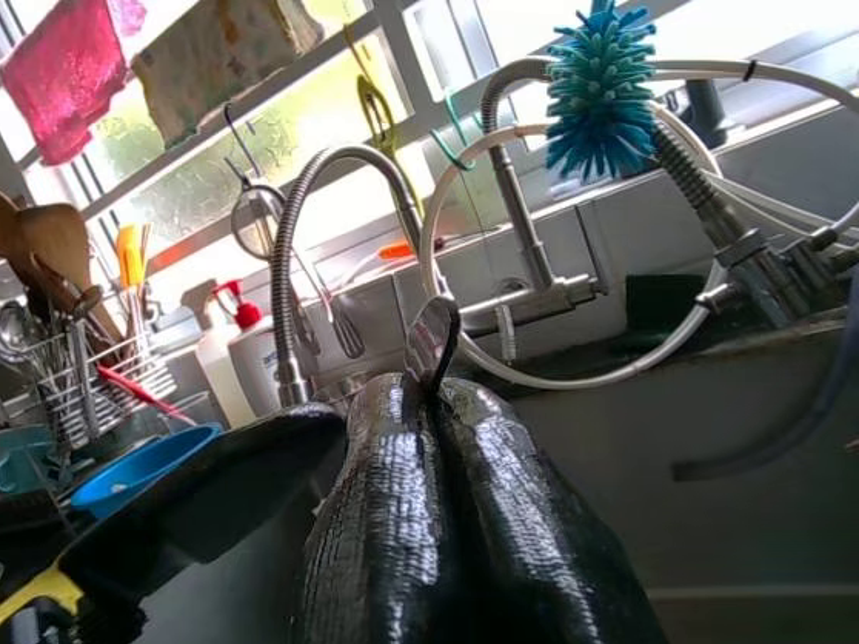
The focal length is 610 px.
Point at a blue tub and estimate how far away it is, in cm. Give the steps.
Location: (105, 493)
Endpoints: (82, 509), (197, 425)
Apparent size = sqrt((197 - 82)^2 + (509 - 425)^2) = 142 px
True size ≈ 15.1 cm
Depth = focal length * true size / apparent size = 610 * 15.1 / 142 = 64.9 cm
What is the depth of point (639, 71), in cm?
31.7
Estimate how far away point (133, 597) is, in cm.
16.3
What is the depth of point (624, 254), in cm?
51.0
